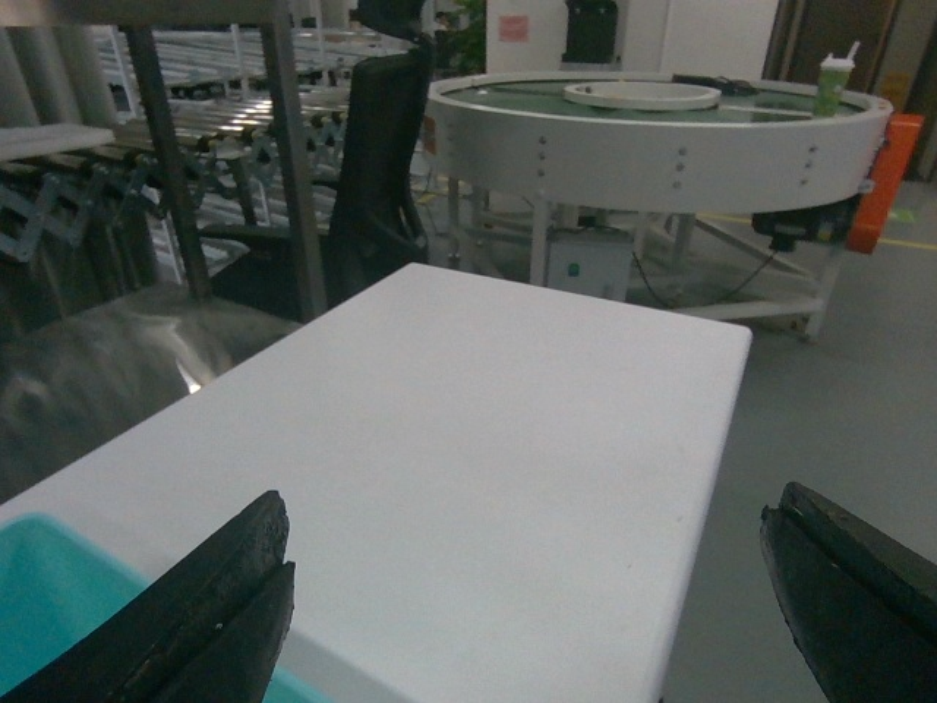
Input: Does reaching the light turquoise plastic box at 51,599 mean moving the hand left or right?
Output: left
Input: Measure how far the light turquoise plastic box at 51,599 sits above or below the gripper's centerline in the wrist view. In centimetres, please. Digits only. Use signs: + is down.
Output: 20.2
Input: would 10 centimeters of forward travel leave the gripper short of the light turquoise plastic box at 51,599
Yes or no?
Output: Yes
